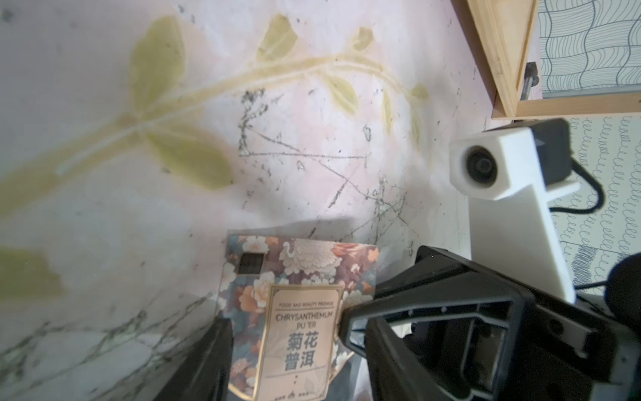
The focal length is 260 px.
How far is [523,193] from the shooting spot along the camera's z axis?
0.446ft

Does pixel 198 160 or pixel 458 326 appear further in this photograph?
pixel 458 326

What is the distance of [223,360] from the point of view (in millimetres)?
87

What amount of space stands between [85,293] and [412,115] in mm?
190

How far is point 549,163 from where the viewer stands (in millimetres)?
135

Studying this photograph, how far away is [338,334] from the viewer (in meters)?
0.129

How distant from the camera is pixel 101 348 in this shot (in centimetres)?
6.8

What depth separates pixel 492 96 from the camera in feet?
1.076

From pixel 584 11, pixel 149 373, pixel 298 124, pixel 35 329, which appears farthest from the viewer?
pixel 584 11

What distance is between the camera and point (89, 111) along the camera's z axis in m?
0.058

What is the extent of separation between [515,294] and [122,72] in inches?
6.73

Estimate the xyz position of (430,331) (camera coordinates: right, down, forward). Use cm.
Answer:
(6.2, 6.9, 15.6)

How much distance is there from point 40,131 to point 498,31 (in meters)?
0.293

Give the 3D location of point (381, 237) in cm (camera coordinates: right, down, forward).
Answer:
(4.0, 2.3, 17.7)

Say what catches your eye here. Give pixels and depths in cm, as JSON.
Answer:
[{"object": "packet", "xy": [303, 322], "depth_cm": 11.6}]

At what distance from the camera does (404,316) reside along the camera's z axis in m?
0.129

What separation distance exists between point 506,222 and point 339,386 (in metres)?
0.121

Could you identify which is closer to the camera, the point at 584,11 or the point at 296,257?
the point at 296,257
